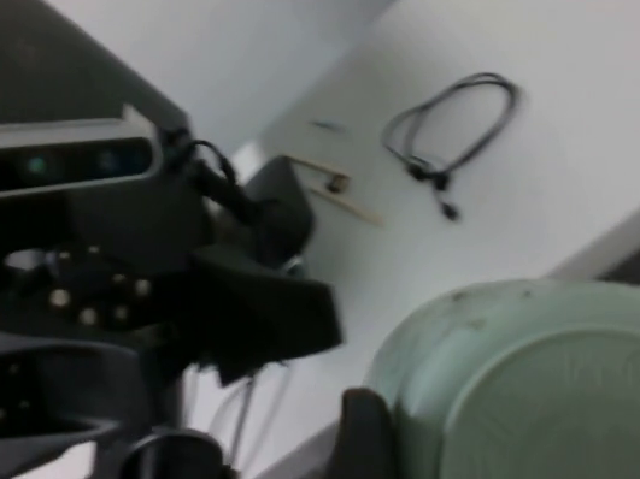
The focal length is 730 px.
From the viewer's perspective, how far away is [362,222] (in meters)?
0.786

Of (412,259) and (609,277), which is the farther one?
(412,259)

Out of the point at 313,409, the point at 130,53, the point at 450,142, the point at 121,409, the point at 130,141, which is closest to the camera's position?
the point at 121,409

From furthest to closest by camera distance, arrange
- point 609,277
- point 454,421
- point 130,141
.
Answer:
point 609,277, point 130,141, point 454,421

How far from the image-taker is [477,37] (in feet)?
2.705

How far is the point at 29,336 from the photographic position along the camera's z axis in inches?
8.29

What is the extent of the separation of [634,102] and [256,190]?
44.8 cm

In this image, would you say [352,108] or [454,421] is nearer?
[454,421]

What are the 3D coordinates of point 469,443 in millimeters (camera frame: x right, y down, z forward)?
(22, 31, 111)

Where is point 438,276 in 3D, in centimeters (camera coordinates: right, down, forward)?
(10.6, 3.3, 65.8)

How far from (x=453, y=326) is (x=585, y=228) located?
0.494 m

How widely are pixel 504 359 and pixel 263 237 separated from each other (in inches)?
27.87

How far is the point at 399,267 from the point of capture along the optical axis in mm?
701

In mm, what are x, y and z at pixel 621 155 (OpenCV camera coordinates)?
(238, -66, 594)

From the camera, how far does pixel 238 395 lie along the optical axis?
0.763 metres

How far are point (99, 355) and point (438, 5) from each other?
819 millimetres

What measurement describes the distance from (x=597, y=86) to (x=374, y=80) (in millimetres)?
334

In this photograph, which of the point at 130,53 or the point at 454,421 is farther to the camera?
the point at 130,53

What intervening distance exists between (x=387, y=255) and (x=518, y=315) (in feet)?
1.992

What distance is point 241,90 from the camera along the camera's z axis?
125.1cm

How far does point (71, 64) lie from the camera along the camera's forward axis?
2.563ft

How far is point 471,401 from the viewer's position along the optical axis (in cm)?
11.2

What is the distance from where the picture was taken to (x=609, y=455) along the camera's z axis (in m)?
0.112
